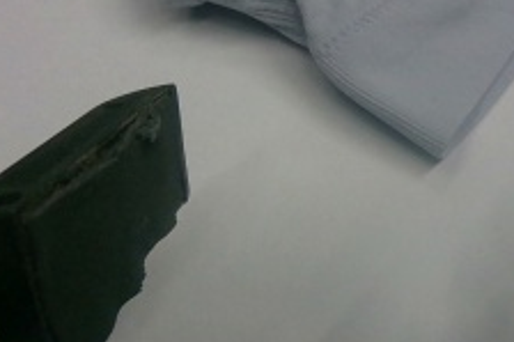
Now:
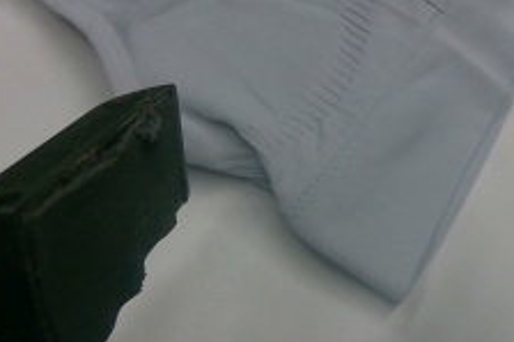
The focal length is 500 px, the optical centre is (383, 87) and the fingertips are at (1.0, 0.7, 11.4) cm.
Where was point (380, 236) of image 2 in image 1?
[421, 92]
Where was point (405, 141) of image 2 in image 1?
[451, 12]
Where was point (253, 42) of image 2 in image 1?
out of view
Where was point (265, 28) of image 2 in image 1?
out of view
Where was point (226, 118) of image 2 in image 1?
out of view
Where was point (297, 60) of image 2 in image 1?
out of view
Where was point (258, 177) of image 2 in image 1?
[287, 25]
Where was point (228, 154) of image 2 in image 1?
out of view
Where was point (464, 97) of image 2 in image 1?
out of view
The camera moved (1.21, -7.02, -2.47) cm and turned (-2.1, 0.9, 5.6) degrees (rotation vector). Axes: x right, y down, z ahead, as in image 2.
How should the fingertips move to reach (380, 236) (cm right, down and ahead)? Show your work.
Match in image 1: (421, 92)
Lens distortion: small
With the camera's turn undone = (421, 92) rotated by (2.1, -0.9, -5.6) degrees = (413, 70)
Shift in y = 70 - 236 = -166 px
Pixels from centre = 70 - 87 = -17 px
Depth = (focal length * move down - pixels from centre * move ahead) / shift = (500 * (-7.02) - (-17) * (-2.47)) / (-166) = (-3510 - 41.99) / (-166) = -3551.99 / (-166) = 21.4 cm
Right of the camera = (x - centre x) * depth / focal length = (380 - 383) * 21.4 / 500 = -0.1 cm
Down from the camera = (y - centre y) * depth / focal length = (236 - 87) * 21.4 / 500 = 6.4 cm
Offset = (right, down, depth) - fingertips = (-0.1, 6.4, 21.4) - (1.0, 0.7, 11.4) = (-1.1, 5.7, 10.0) cm
Between the fingers? no
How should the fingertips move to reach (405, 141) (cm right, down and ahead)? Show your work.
Match in image 1: (451, 12)
Lens distortion: small
With the camera's turn undone = (451, 12) rotated by (2.1, -0.9, -5.6) degrees = (435, -13)
Shift in y = -13 - 141 = -154 px
Pixels from centre = -13 - 87 = -100 px
Depth = (focal length * move down - pixels from centre * move ahead) / shift = (500 * (-7.02) - (-100) * (-2.47)) / (-154) = (-3510 - 247) / (-154) = -3757 / (-154) = 24.4 cm
Right of the camera = (x - centre x) * depth / focal length = (405 - 383) * 24.4 / 500 = 1.1 cm
Down from the camera = (y - centre y) * depth / focal length = (141 - 87) * 24.4 / 500 = 2.6 cm
Offset = (right, down, depth) - fingertips = (1.1, 2.6, 24.4) - (1.0, 0.7, 11.4) = (0.1, 1.9, 13.0) cm
Between the fingers? no
